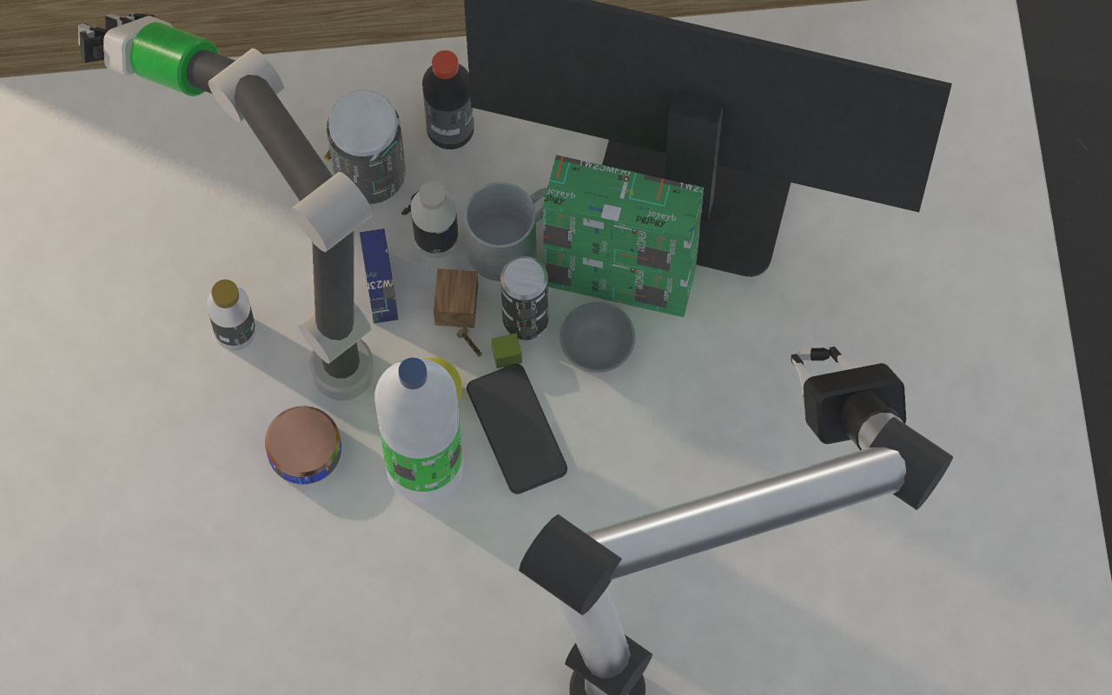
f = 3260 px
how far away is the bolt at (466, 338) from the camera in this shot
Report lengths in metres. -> about 3.75 meters
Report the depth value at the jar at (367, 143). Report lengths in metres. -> about 3.69 meters
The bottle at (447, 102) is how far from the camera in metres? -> about 3.73 meters
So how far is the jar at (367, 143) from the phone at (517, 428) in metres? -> about 0.37 meters
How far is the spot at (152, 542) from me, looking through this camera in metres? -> about 3.68 meters
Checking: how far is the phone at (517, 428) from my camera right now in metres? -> about 3.72 meters
